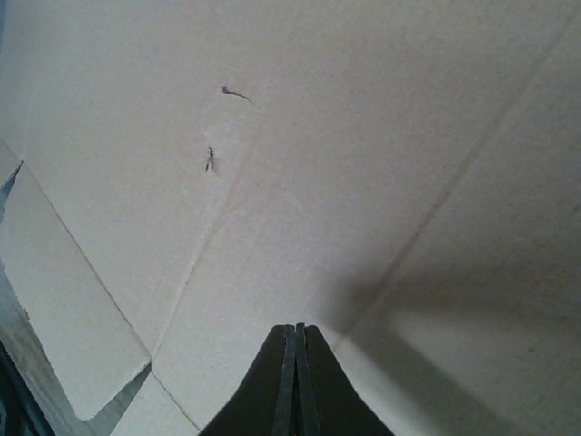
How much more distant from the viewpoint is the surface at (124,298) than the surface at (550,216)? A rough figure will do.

About 0.10 m.

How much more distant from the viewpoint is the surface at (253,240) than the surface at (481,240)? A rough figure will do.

About 0.04 m.

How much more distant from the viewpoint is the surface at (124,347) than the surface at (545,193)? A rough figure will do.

About 0.10 m.

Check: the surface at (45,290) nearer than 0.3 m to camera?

yes

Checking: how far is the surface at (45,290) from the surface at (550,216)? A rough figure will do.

That's roughly 0.24 m.

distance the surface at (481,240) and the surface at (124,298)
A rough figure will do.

Around 0.16 m, point to point.

